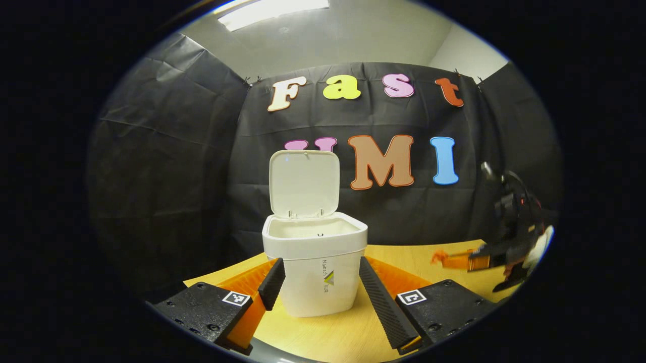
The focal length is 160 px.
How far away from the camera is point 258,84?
0.947 m

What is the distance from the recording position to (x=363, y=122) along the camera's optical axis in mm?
760

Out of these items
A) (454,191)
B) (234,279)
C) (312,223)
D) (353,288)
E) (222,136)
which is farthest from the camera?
(222,136)

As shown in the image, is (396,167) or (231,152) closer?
(396,167)

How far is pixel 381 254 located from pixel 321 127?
775mm

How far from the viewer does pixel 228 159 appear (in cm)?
90.3

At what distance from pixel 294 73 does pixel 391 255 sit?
1.397 metres

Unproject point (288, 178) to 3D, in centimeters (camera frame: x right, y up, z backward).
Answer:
(-9.2, 1.3, -41.5)

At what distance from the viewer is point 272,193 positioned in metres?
0.416

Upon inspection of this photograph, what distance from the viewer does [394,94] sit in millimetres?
706

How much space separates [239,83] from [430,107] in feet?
4.131

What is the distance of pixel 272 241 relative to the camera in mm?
227

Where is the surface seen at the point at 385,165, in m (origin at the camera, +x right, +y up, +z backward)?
(0.307, 0.100, -0.743)

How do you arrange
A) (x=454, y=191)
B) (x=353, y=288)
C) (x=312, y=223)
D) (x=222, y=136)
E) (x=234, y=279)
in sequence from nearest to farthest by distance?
1. (x=234, y=279)
2. (x=353, y=288)
3. (x=312, y=223)
4. (x=454, y=191)
5. (x=222, y=136)

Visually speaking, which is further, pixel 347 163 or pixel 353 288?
pixel 347 163

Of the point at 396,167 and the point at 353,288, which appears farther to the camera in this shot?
the point at 396,167

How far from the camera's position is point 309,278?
0.800ft

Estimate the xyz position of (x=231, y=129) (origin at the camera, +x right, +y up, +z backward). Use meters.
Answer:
(-0.610, 0.408, -0.885)

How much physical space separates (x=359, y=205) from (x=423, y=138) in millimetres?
524

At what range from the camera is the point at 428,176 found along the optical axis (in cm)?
68.3

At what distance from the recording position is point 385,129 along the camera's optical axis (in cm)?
72.9

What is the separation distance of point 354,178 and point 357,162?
8.9 centimetres

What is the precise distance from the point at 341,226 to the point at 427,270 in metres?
0.407
